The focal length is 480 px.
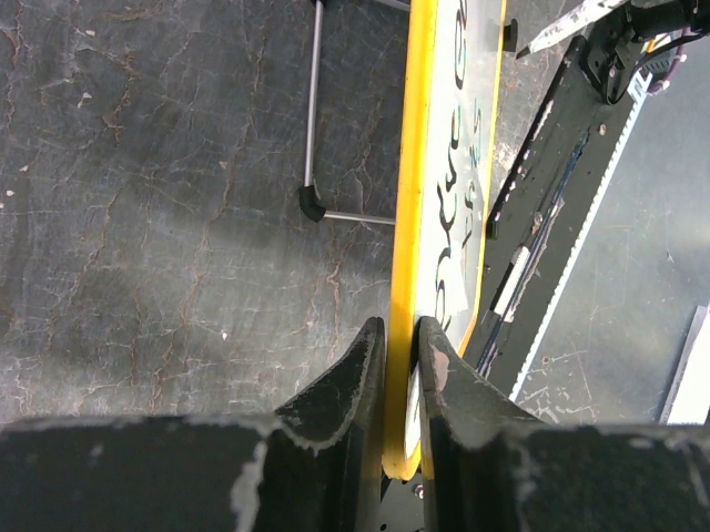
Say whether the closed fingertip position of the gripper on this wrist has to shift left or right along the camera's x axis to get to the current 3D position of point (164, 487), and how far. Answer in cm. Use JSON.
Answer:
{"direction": "left", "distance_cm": 2.7}

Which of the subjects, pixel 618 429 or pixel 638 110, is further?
pixel 638 110

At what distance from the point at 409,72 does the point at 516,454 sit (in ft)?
0.344

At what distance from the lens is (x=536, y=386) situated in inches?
18.76

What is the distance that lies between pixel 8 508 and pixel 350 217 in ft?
1.033

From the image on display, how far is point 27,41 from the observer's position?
0.813 ft

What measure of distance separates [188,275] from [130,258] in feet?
0.105

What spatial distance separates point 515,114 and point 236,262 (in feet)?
0.898

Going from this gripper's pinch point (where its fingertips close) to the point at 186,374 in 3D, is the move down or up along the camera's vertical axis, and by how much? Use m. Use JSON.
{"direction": "down", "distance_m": 0.047}

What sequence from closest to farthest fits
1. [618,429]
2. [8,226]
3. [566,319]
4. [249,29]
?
[618,429] → [8,226] → [249,29] → [566,319]

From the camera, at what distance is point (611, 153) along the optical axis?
489mm

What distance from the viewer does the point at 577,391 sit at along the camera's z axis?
515 millimetres

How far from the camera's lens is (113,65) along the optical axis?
0.265 m

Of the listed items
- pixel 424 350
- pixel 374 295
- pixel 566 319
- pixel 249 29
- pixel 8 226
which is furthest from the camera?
pixel 566 319

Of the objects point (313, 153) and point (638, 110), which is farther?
point (638, 110)

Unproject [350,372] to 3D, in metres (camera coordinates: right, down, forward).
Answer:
(-0.001, 0.022, 0.100)

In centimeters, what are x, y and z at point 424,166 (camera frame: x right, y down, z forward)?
(1.8, -2.5, 12.1)

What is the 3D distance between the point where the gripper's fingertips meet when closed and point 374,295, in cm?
21.7

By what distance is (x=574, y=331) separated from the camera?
49.7cm

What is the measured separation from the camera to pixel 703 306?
648 mm

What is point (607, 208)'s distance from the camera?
49.8cm

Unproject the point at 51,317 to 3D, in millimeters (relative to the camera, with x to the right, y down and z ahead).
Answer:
(-158, 27, 268)

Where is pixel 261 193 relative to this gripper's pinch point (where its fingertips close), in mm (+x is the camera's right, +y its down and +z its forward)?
(-73, -65, 164)

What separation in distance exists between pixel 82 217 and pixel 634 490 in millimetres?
290

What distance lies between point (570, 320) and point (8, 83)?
48.8 centimetres

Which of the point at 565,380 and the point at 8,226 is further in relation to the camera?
the point at 565,380

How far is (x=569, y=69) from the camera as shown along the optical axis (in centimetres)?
44.1
